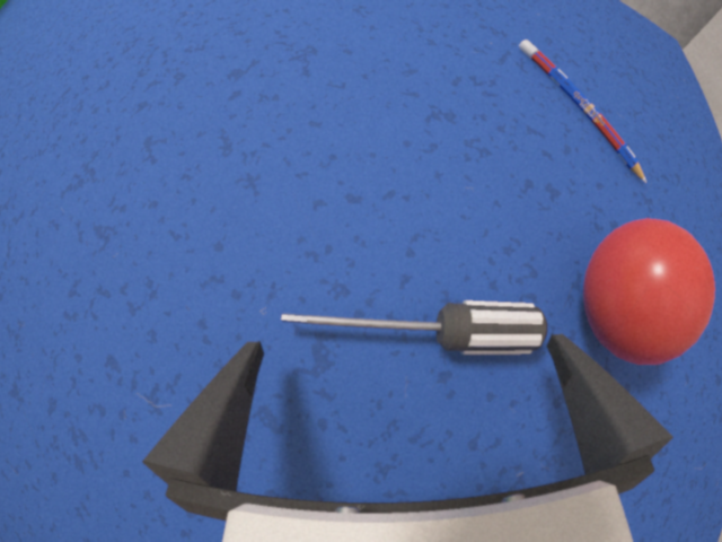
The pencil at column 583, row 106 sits 17.6 cm from the camera.
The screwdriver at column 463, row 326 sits 12.3 cm from the camera.
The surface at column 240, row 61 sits 17.5 cm from the camera.
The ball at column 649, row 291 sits 9.4 cm from the camera.
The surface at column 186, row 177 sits 15.4 cm from the camera.
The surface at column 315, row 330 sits 14.0 cm from the camera.
